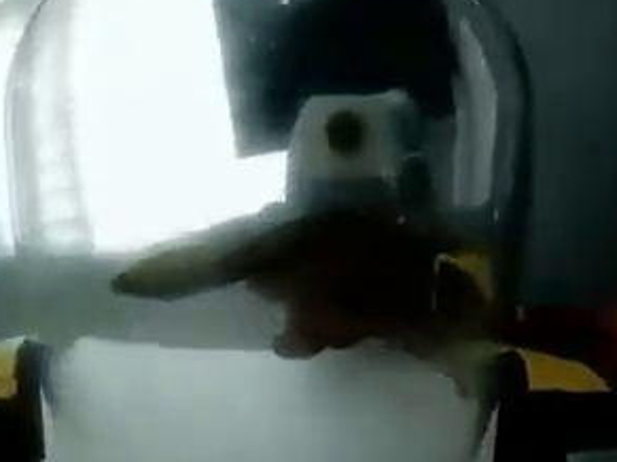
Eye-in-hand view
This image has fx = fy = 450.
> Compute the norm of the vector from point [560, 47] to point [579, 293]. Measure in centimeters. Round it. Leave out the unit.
67
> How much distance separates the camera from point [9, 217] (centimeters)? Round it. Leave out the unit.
165
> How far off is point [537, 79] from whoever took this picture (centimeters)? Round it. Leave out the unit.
104
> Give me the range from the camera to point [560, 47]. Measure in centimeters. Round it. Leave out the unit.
100
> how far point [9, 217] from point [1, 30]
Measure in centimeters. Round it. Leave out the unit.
84
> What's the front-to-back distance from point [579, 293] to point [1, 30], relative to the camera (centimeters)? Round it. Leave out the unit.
39
